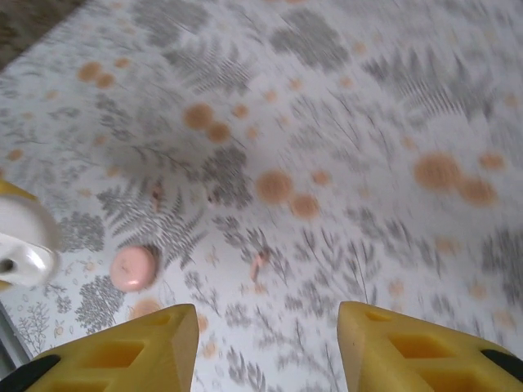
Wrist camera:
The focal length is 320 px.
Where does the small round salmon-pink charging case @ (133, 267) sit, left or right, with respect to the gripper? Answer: The answer is left.
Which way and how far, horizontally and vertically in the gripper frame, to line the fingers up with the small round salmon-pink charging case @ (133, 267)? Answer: You'd move 5.4 inches left and 5.4 inches down.
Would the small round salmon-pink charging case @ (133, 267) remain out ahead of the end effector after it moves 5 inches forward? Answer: Yes
